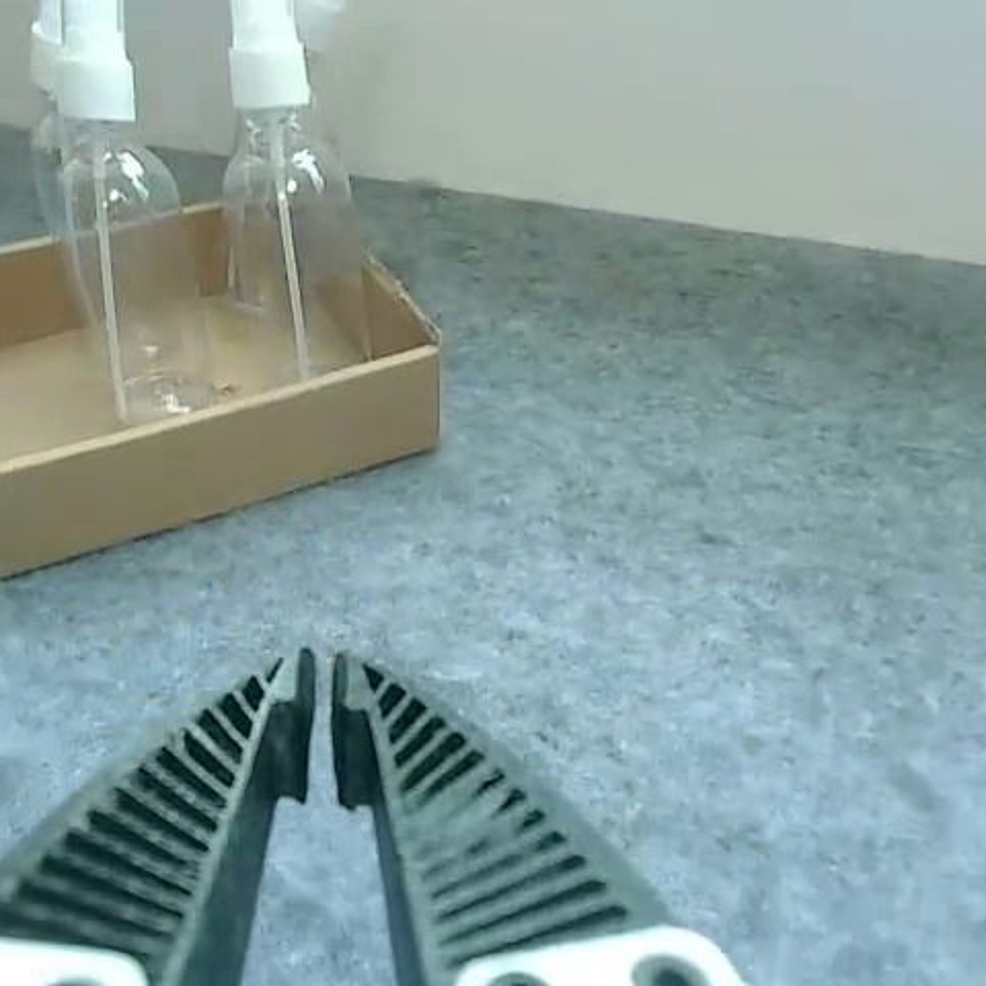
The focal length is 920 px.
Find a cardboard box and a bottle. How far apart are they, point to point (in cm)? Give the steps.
Cardboard box: at (42, 477), depth ≈ 26.4 cm
Bottle: at (288, 210), depth ≈ 28.7 cm
Gap in the image plane ≈ 10.7 cm
Depth gap = 28.7 − 26.4 = 2.3 cm
Total distance = √(gap in the image plane² + depth gap²) = √(10.7² + 2.3²) = 10.9 cm
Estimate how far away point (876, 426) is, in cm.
31.1
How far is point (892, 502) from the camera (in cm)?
28.3
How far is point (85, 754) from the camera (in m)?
0.235
